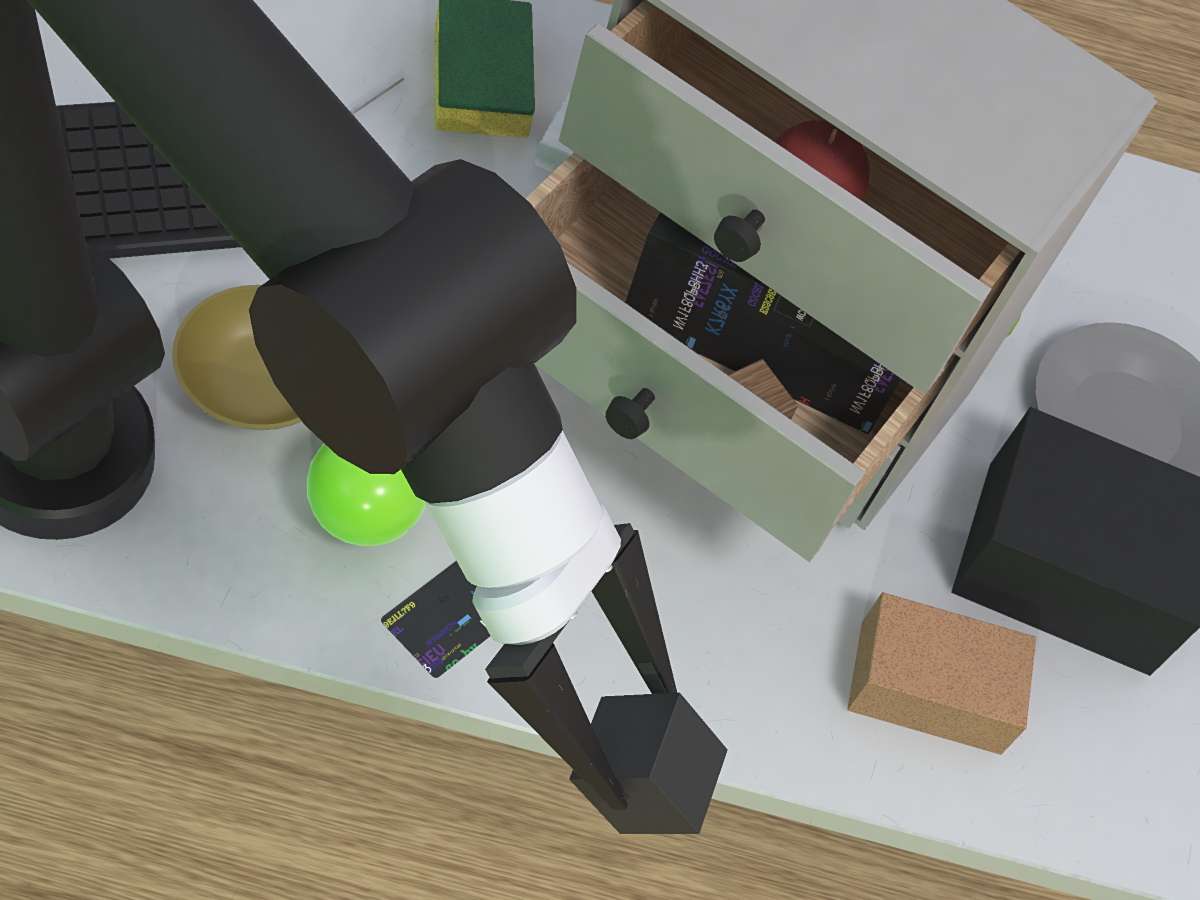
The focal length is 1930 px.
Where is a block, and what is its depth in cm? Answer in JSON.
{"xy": [656, 763], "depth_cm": 85.8}
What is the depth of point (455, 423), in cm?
78.0
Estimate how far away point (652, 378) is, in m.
1.144
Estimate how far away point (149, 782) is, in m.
2.089
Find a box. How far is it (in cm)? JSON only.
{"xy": [1087, 543], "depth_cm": 125.9}
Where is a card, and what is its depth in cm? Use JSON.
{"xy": [439, 621], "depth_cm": 123.3}
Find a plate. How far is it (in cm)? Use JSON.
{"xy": [1126, 390], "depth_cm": 142.8}
